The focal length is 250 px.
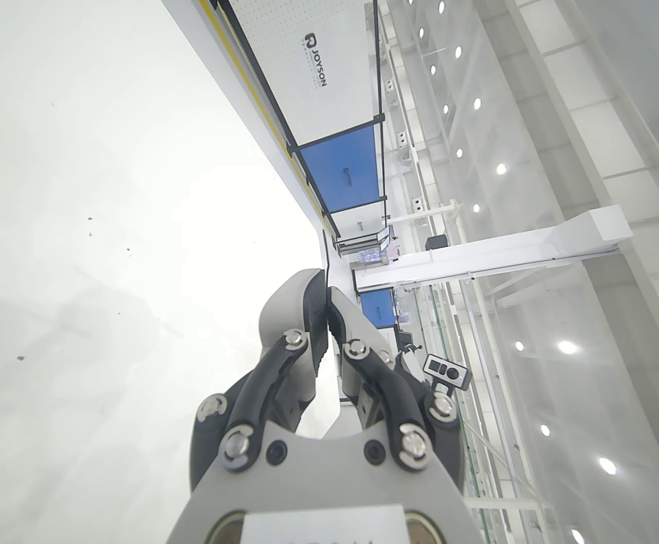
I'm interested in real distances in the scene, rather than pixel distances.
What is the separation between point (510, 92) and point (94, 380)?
5061mm

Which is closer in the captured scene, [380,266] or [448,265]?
[448,265]

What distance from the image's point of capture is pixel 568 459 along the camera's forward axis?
316.6 centimetres

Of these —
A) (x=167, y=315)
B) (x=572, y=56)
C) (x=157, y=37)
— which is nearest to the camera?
(x=167, y=315)

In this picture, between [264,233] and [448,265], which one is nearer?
[264,233]

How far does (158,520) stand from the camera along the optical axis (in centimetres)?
16.8

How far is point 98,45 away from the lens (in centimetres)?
17.6

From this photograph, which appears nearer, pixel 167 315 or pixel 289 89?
pixel 167 315

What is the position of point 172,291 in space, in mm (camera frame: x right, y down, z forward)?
(-145, 3, 219)

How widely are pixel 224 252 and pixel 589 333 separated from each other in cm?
438.0

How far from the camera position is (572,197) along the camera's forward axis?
2821 millimetres

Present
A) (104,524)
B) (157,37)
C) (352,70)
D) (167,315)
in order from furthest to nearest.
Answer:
(352,70) > (157,37) > (167,315) > (104,524)

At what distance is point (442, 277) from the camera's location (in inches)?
135.62

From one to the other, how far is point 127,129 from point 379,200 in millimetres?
3250

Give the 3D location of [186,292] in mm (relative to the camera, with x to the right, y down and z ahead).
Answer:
(-141, 4, 236)

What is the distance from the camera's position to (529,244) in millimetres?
3009

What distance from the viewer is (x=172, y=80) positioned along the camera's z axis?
256mm

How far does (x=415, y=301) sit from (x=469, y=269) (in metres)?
1.82

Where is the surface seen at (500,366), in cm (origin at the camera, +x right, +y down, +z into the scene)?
(338.5, 150.5, 448.1)

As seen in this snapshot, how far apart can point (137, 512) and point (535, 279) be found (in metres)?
4.88

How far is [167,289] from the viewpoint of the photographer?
0.21 meters

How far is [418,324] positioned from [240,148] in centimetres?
527.9

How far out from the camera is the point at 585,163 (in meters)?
2.40
